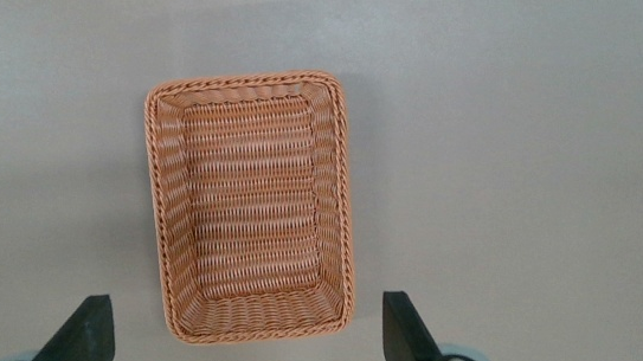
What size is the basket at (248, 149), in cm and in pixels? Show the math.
Real size ≈ 34.0 cm
Edge pixels: (242, 76), (262, 338)
Apparent size = √((262 − 242)² + (338 − 76)²) = 263 px
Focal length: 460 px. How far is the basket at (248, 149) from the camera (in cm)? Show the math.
Distance = focal length × real size / apparent size = 460 × 34.0 / 263 = 59.5 cm
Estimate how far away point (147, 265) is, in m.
0.632
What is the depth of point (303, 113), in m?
0.611
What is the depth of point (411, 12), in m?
0.602
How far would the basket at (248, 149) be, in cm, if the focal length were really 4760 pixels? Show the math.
Distance = focal length × real size / apparent size = 4760 × 34.0 / 263 = 615.4 cm
